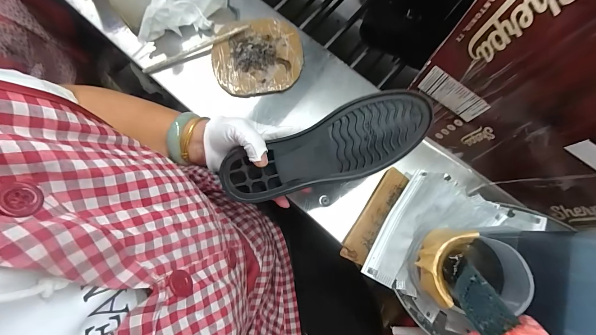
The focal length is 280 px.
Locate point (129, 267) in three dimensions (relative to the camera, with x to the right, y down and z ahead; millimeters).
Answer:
(-134, 80, 220)

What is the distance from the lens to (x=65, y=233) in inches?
7.33

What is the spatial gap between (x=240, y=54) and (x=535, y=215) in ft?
1.642

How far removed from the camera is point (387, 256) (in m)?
0.353

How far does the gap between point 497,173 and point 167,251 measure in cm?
44.6

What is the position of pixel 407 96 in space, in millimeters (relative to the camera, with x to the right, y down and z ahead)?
(123, -80, 313)

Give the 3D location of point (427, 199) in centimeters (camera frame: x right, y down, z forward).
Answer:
(17.2, 4.2, 36.9)

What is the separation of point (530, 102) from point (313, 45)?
0.345 metres

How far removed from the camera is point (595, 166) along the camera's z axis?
0.291 meters

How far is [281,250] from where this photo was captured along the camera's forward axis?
0.548 m

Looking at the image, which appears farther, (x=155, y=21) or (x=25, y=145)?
(x=155, y=21)

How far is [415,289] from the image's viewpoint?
1.154 ft

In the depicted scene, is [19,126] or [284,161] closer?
[19,126]

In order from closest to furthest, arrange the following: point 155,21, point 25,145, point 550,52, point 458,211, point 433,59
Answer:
point 25,145, point 550,52, point 433,59, point 458,211, point 155,21

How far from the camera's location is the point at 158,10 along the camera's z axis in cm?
45.7

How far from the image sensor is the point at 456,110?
36.2 cm

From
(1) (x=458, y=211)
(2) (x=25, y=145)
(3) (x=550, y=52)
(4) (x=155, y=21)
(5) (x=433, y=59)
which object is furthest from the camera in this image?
(4) (x=155, y=21)

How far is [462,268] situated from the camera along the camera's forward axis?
304 millimetres

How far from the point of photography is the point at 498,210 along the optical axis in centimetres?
37.3

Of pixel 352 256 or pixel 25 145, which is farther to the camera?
pixel 352 256

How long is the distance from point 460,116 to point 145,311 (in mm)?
407

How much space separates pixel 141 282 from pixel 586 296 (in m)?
0.369

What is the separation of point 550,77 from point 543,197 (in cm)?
24.2
